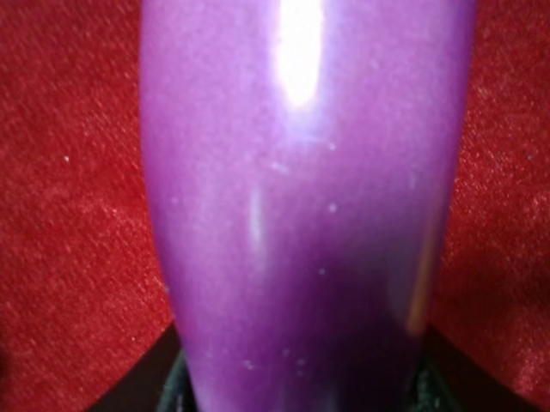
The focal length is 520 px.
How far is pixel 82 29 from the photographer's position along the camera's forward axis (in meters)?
0.13

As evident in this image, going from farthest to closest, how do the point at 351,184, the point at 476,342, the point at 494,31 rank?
the point at 476,342
the point at 494,31
the point at 351,184

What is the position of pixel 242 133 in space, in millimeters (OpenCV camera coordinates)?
(-4, -8, 60)

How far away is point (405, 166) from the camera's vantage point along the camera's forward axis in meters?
0.06

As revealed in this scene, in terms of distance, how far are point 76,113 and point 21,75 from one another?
0.054ft

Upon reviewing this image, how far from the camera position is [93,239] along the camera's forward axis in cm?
15.1

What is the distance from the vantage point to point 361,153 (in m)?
0.06

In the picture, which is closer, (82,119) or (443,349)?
(443,349)

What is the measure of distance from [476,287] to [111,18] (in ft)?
0.40

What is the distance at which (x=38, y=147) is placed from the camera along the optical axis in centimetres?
14.4

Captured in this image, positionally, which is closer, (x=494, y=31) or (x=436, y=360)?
(x=436, y=360)

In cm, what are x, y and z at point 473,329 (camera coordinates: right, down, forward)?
(5.6, 3.5, 15.1)

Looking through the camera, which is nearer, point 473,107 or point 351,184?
point 351,184

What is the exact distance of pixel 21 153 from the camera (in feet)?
0.47

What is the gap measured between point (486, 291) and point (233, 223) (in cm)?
10.8

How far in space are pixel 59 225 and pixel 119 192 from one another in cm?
2.1

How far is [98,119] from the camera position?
14.1cm

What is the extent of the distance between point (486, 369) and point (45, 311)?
132 mm

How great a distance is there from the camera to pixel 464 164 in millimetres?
138

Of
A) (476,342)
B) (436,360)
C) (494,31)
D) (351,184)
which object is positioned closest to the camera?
(351,184)

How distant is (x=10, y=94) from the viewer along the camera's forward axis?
0.14m

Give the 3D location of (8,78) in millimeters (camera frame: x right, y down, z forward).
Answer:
(-71, -34, 139)
